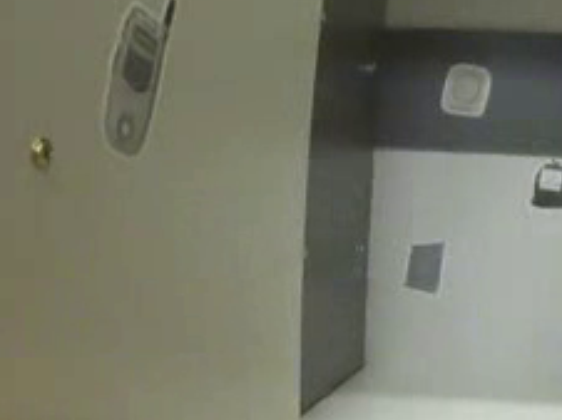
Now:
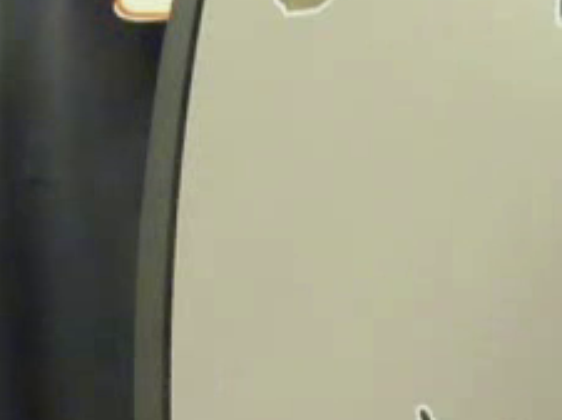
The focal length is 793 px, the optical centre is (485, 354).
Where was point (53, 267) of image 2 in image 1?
hidden
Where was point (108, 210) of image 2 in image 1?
hidden
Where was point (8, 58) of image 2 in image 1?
out of view
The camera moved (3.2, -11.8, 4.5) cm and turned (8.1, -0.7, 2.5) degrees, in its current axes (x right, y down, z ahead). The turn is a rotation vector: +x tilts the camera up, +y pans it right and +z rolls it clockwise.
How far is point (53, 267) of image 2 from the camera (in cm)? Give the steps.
In image 1: hidden, so can't triangulate
Depth by eye ≈ 71.0 cm
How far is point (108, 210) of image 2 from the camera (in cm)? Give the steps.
In image 1: hidden, so can't triangulate
Depth by eye ≈ 72.6 cm
